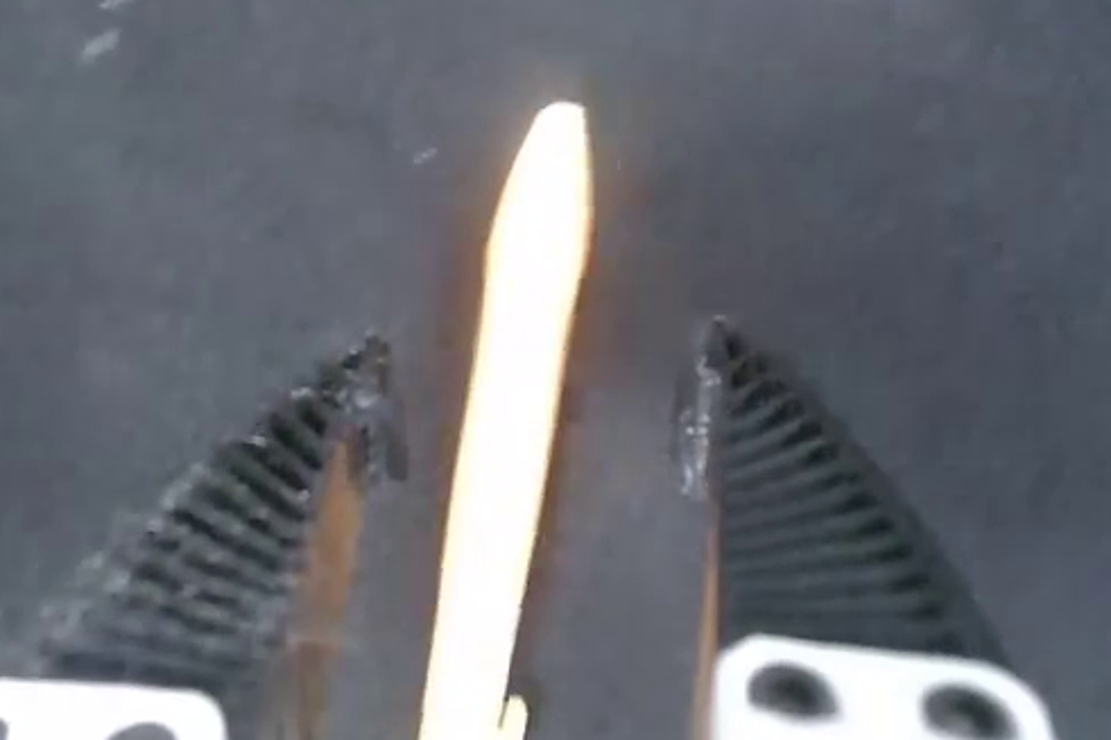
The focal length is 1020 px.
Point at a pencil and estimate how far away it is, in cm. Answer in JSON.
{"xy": [505, 449], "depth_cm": 13.4}
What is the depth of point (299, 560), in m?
0.091
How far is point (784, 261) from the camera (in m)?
0.137
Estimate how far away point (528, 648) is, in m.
0.156
